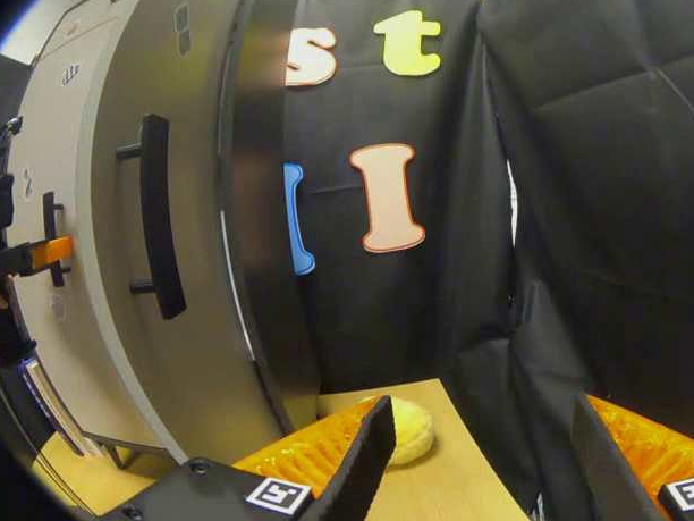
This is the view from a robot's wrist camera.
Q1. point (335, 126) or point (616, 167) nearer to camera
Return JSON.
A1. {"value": "point (616, 167)"}

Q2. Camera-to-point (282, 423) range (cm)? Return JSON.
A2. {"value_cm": 43.9}

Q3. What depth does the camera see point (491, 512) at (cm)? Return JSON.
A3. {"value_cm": 36.6}

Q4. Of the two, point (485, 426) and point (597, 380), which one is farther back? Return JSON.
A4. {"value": "point (485, 426)"}

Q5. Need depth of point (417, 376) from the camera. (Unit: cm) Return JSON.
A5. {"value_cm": 95.3}

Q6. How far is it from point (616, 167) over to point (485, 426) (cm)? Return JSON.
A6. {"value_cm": 88.1}

